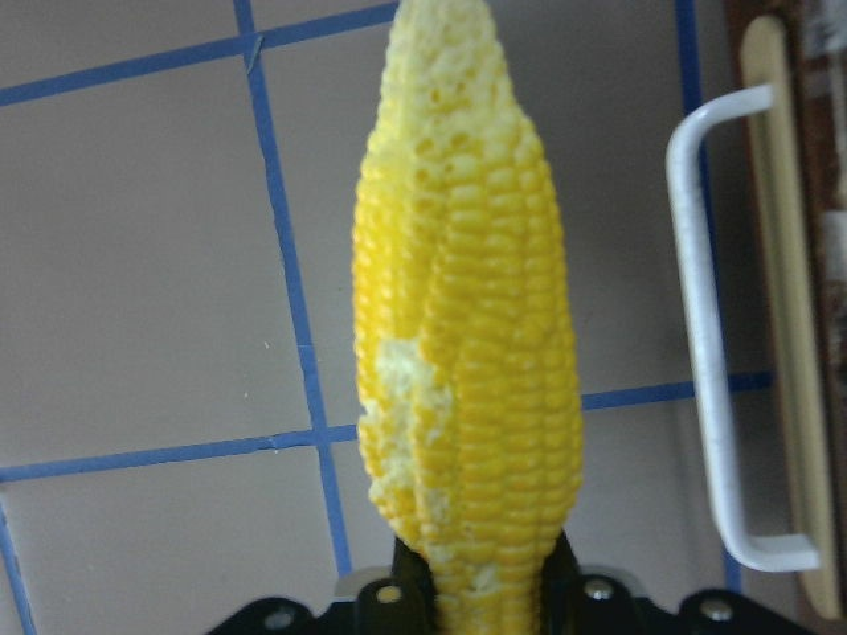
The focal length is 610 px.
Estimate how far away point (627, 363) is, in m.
0.36
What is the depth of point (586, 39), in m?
0.34
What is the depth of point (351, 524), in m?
0.40
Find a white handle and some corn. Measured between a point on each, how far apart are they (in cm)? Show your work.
White handle: at (792, 552), depth ~ 22.4 cm
Corn: at (471, 423), depth ~ 11.3 cm
Difference across the image ~ 14.2 cm
Depth difference = 22.4 - 11.3 = 11.1 cm
Straight-line distance = sqrt(difference across the image**2 + depth difference**2) = sqrt(14.2**2 + 11.1**2) = 18.0 cm
